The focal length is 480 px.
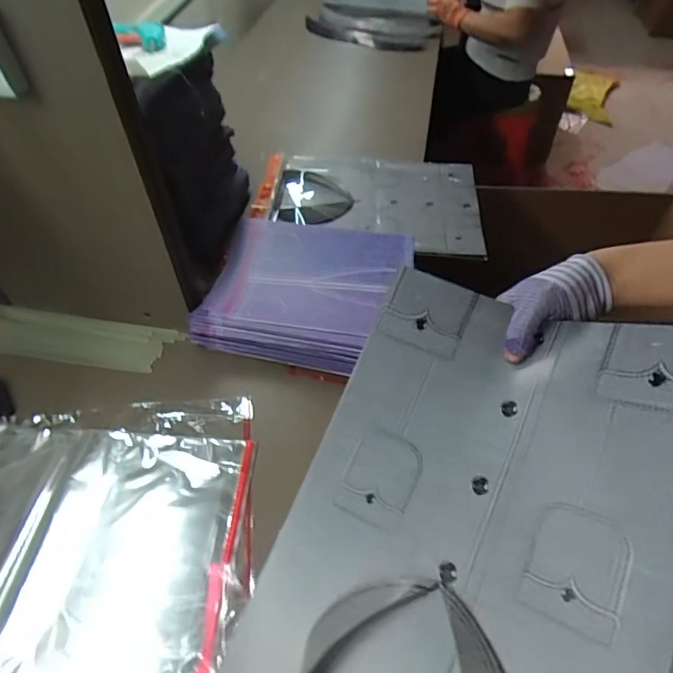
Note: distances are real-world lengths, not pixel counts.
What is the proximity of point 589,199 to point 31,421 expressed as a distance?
1.191 metres

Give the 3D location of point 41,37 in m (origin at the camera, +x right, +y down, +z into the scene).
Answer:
(-0.262, -0.265, 0.425)

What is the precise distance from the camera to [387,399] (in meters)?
0.431

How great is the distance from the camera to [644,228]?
1.126 m

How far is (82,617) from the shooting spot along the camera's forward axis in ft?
1.588

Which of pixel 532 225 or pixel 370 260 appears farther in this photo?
pixel 532 225

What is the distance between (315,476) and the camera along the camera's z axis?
0.429 m

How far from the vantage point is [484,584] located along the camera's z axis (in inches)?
13.68

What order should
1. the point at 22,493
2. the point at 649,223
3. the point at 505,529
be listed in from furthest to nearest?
the point at 649,223 > the point at 22,493 > the point at 505,529

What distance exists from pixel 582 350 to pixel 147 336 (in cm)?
58.4

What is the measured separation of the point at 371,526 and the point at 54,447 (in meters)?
0.433

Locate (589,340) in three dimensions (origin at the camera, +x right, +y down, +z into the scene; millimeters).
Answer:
(206, 3, 390)

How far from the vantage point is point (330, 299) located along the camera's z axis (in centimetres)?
71.7

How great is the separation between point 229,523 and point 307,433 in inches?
6.70

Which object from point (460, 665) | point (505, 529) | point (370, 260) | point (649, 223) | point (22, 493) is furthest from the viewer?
point (649, 223)

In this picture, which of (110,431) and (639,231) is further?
(639,231)

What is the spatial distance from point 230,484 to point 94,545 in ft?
0.516

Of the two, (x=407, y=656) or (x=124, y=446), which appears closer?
(x=407, y=656)

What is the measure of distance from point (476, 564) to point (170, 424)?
1.389 feet

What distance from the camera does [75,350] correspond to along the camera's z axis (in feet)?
2.332

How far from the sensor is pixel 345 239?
771 millimetres

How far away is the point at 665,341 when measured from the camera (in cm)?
35.3

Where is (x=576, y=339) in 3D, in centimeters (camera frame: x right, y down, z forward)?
(20.1, 0.2, 40.1)
